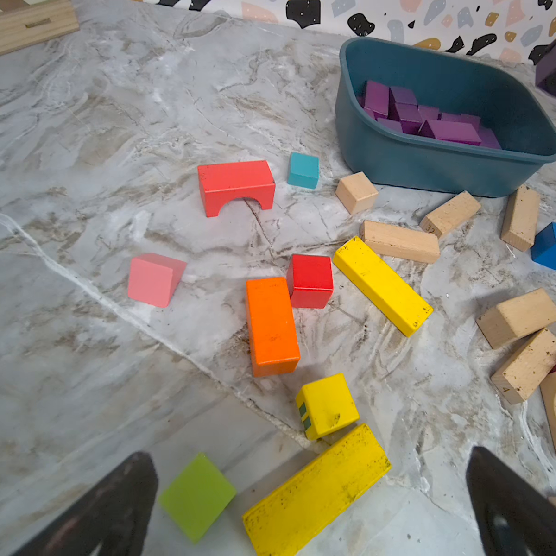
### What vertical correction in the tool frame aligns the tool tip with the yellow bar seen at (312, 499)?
Down 90mm.

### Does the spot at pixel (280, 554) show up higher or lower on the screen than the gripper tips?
Lower.

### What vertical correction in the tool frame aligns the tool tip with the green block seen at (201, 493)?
Down 81mm.

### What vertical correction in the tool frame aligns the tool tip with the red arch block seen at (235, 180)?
Up 46mm.

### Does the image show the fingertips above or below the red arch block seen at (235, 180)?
Below.

